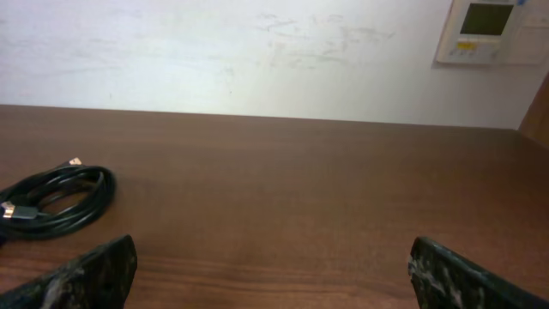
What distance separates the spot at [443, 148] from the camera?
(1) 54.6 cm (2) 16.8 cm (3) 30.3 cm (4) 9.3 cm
(1) 54.6 cm

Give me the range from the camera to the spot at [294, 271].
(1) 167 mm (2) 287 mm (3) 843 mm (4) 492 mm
(2) 287 mm

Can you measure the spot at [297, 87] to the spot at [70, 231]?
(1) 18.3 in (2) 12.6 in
(1) 18.3 in

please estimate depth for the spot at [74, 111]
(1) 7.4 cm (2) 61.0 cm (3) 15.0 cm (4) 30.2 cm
(2) 61.0 cm

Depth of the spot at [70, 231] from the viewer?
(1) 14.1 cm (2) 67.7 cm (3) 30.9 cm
(3) 30.9 cm

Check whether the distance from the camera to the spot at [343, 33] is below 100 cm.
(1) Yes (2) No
(1) Yes

